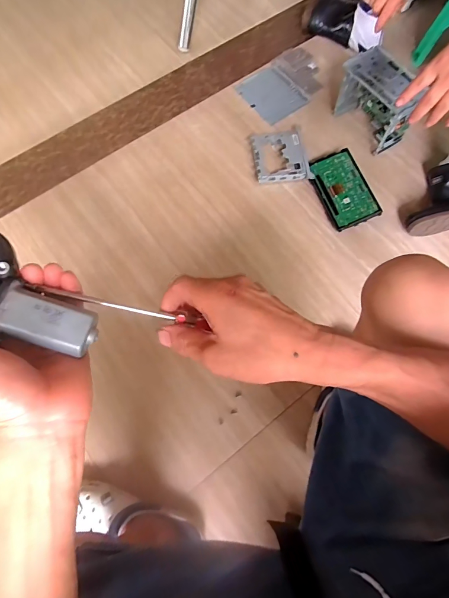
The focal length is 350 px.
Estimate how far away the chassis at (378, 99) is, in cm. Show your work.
Edge pixels: (343, 64), (407, 128)
True span ≈ 23.6 cm
Apparent span = √((407 − 343)² + (128 − 64)²) = 91 px
Distance from the camera = focal length × true span / apparent span = 350 × 23.6 / 91 = 90.8 cm
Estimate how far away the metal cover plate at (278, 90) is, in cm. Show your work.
Edge pixels: (250, 107), (316, 62)
True span ≈ 23.4 cm
Apparent span = √((316 − 250)² + (107 − 62)²) = 80 px
Distance from the camera = focal length × true span / apparent span = 350 × 23.4 / 80 = 102.4 cm
